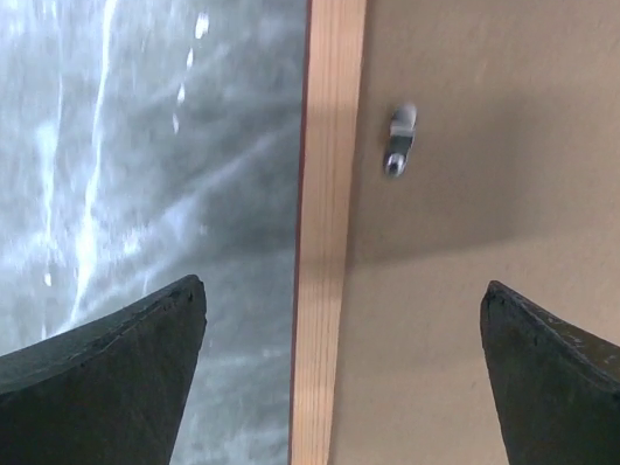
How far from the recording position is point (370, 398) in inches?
7.96

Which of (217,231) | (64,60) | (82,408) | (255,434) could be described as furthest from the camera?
(255,434)

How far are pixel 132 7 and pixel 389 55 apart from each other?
0.073m

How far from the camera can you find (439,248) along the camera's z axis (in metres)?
0.177

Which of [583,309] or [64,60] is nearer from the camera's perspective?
[64,60]

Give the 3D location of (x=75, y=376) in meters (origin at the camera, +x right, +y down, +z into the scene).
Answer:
(-0.038, 0.024, 0.086)

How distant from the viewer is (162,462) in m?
0.123

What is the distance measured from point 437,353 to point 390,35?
12.0 centimetres

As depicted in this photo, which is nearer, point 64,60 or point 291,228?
point 64,60

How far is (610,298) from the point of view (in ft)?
0.624

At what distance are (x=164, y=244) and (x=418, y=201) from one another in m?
0.086

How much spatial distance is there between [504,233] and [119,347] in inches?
5.21

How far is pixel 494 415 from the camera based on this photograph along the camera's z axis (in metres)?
0.211

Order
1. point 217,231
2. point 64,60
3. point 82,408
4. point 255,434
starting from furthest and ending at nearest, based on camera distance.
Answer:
point 255,434, point 217,231, point 64,60, point 82,408

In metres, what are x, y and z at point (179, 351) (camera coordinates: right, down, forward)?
(-0.033, 0.030, 0.132)

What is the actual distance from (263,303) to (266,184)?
4.5cm

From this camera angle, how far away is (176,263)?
174 mm

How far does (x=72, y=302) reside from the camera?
176mm

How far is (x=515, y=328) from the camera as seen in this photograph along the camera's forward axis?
0.111 metres

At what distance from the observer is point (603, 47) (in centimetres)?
15.1

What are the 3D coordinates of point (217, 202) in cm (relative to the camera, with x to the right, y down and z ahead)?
(-2.9, -1.0, 16.7)
